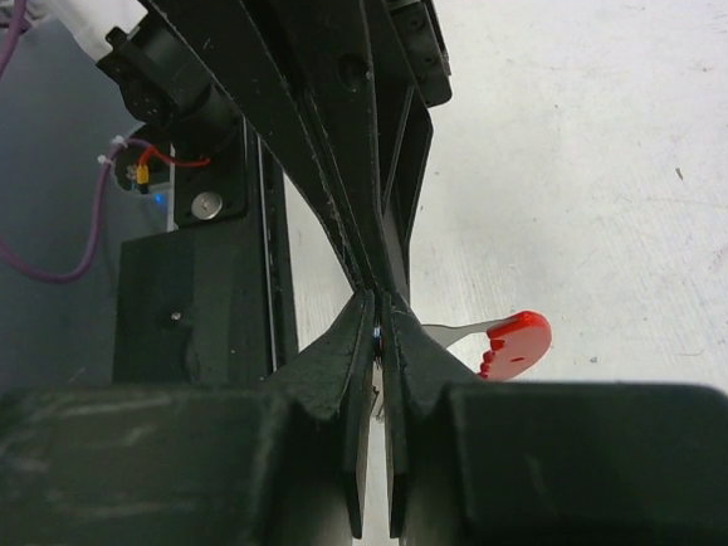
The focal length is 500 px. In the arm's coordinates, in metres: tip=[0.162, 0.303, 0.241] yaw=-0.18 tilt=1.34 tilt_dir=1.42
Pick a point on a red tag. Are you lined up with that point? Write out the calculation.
Red tag: at (521, 341)
Going straight down, the gripper lands at: (423, 417)
Gap right in the image ≈ 0.048 m
Gap up in the image ≈ 0.001 m
Image right, in the arm's axes = (cos(yaw), sin(yaw)) = (cos(-0.18), sin(-0.18)) = (0.984, -0.179)
Image up, in the arm's axes = (-sin(yaw), cos(yaw)) = (0.179, 0.984)
Move = gap right × image right + gap up × image up = 0.048 × (0.984, -0.179) + 0.001 × (0.179, 0.984) = (0.047, -0.008) m
Goal = tip + move = (0.162, 0.303) + (0.047, -0.008) = (0.209, 0.295) m
Length of the move = √(0.047² + (-0.008)²) = 0.048 m
Lined up (within 0.02 m)? 0.048 ≥ 0.02, so no
